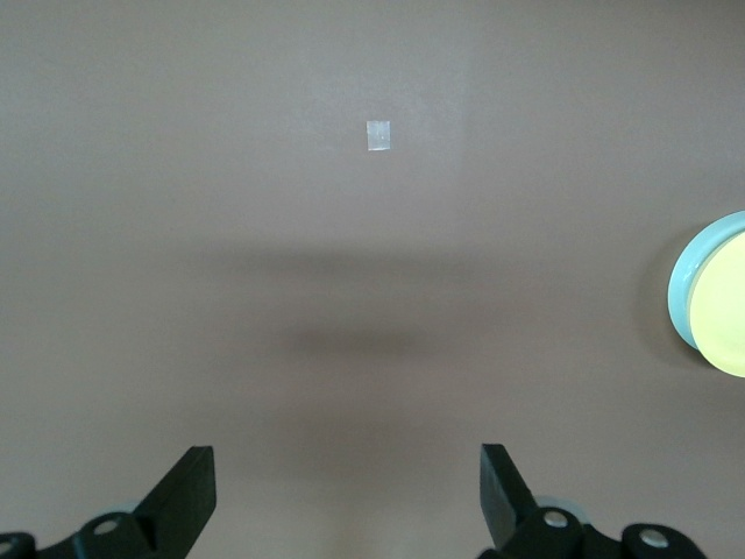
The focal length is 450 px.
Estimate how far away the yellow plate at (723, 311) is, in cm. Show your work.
Real size ≈ 13.2 cm
Opposite edges: (717, 250), (717, 366)
Size in the image = 366 - 250 = 116 px
Depth = focal length * real size / size in the image = 450 * 13.2 / 116 = 51.2 cm
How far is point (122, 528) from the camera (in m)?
0.10
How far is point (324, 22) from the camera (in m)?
0.45
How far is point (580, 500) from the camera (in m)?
0.59
